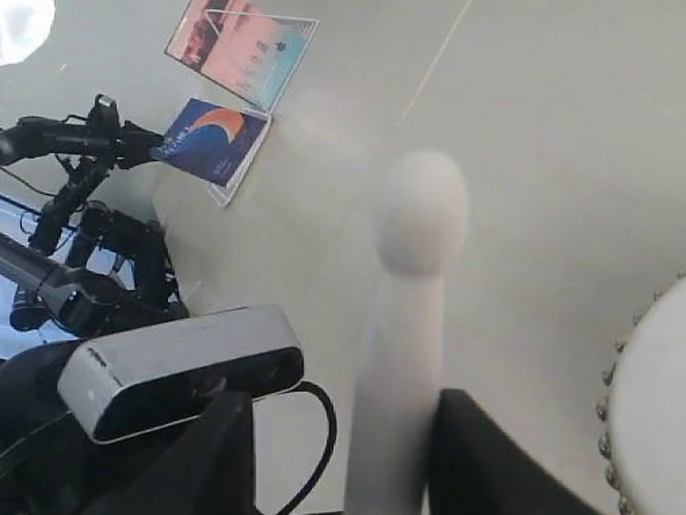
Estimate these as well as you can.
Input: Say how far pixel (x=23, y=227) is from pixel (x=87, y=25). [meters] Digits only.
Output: 0.53
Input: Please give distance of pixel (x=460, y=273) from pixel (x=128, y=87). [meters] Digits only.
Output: 1.29
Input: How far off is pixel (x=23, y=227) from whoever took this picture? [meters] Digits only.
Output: 1.69
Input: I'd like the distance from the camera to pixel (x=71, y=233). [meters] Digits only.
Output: 1.54
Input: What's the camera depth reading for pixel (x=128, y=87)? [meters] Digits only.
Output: 1.59
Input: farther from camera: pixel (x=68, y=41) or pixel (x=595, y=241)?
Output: pixel (x=68, y=41)
